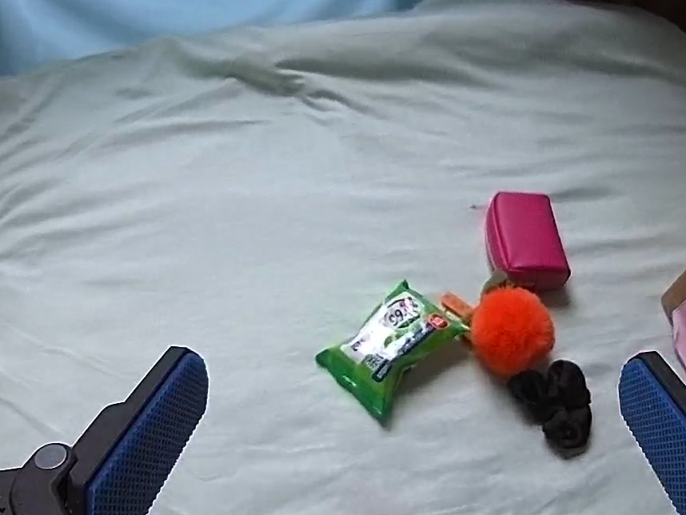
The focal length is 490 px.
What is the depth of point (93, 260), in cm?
41.8
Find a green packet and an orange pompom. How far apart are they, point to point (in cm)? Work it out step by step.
Green packet: at (404, 329), depth ≈ 39.3 cm
Orange pompom: at (510, 332), depth ≈ 38.2 cm
Difference across the image ≈ 8.5 cm
Depth difference = 39.3 - 38.2 = 1.1 cm
Straight-line distance = √(difference across the image² + depth difference²) = √(8.5² + 1.1²) = 8.6 cm
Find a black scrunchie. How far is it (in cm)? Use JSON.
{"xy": [555, 397], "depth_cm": 38.0}
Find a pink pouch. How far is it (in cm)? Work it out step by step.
Position in the image: (524, 245)
Edge pixels: (487, 252), (558, 232)
Size in the image = √((558 - 487)² + (252 - 232)²) = 74 px
Actual size ≈ 7.4 cm
Distance = focal length × actual size / size in the image = 490 × 7.4 / 74 = 49.0 cm
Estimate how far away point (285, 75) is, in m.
0.595
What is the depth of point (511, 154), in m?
0.582
